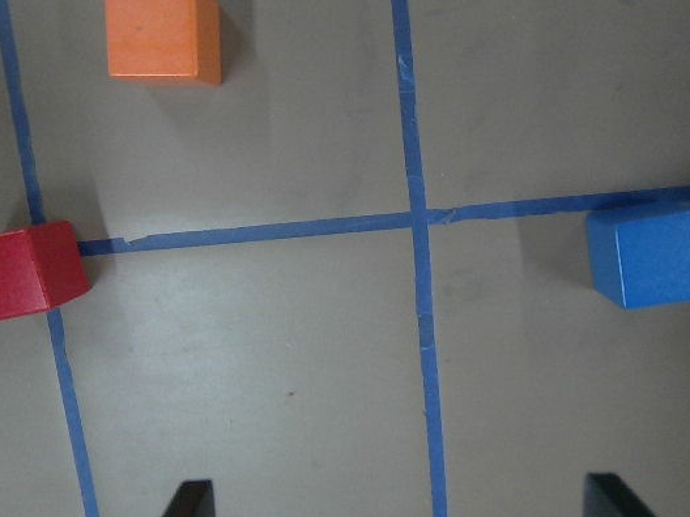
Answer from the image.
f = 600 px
Q1. so is the blue block at pixel 648,248 left of the tool tip or what
A1. no

Q2. What is the remaining forward travel for the fingers to reach the red block at pixel 17,272? Report lengths in inches. No need to be exact.
A2. 8

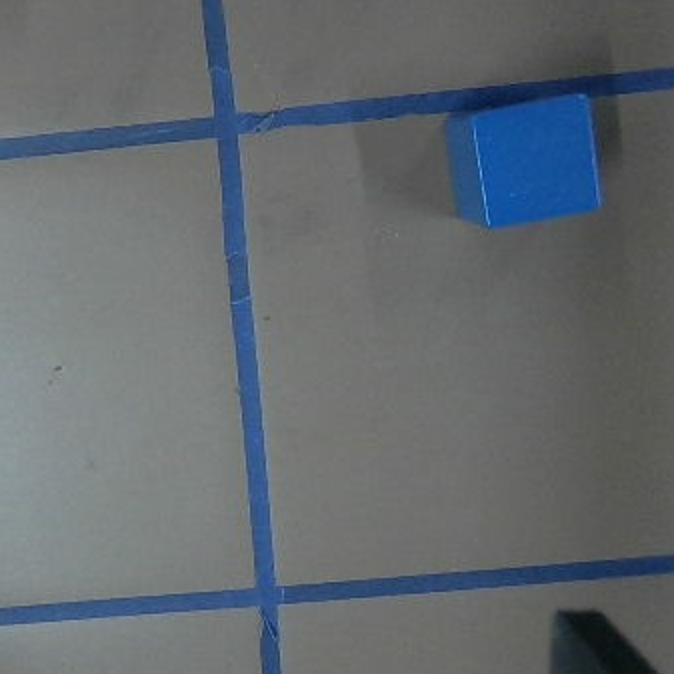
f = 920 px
Q3. so is the blue block left of the tool tip or what
A3. no

Q4. What is the remaining forward travel for the fingers to reach the blue block? Report lengths in inches. No need to be exact.
A4. 9

